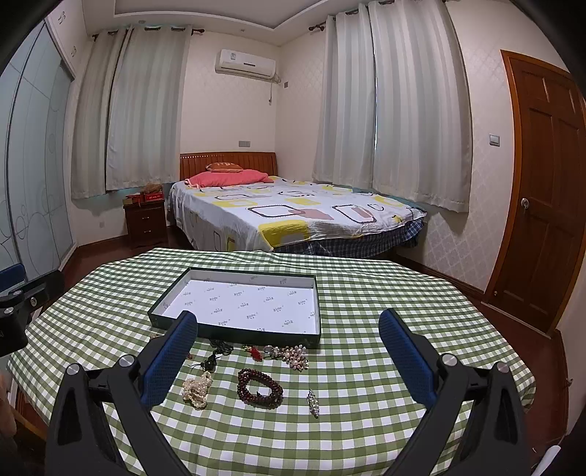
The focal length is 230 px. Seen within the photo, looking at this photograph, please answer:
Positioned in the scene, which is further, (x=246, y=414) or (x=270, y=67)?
(x=270, y=67)

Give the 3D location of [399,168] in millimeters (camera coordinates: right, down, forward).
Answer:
(925, -675, 1578)

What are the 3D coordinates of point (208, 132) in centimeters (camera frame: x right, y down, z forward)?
(-97.1, -149.1, 243.3)

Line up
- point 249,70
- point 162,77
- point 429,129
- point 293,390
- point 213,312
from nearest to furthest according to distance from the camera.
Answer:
point 293,390 → point 213,312 → point 429,129 → point 162,77 → point 249,70

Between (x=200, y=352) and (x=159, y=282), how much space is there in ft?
0.973

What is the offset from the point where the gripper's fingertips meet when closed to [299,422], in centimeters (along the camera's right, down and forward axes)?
(1.6, 18.6, 9.9)

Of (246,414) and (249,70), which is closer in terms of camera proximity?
(246,414)

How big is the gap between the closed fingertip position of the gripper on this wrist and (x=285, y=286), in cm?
42.3

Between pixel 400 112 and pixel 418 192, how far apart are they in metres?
0.694

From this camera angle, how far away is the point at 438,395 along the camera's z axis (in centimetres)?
4.9

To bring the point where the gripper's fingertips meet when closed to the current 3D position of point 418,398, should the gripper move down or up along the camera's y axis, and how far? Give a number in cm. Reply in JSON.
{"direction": "down", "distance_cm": 2.0}

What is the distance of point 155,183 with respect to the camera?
2.152m

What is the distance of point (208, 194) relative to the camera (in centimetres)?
159.8

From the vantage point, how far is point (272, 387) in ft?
0.911

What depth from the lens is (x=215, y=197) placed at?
58.13 inches

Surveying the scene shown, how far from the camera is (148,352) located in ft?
0.229

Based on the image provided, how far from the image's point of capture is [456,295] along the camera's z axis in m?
0.502

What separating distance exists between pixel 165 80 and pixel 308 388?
294.2 cm

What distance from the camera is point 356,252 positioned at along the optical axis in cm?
114.6

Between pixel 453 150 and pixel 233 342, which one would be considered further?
pixel 453 150

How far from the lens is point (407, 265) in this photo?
1.765 m

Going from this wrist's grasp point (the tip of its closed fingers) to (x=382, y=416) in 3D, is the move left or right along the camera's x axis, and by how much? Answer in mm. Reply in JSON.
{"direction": "right", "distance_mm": 131}

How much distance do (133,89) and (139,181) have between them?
3.690 feet

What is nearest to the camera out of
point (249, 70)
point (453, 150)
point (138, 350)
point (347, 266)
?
point (138, 350)

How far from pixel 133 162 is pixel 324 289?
2.487 metres

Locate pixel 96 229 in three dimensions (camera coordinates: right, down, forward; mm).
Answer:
(-2217, -249, 1922)

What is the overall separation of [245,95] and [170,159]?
1.364m
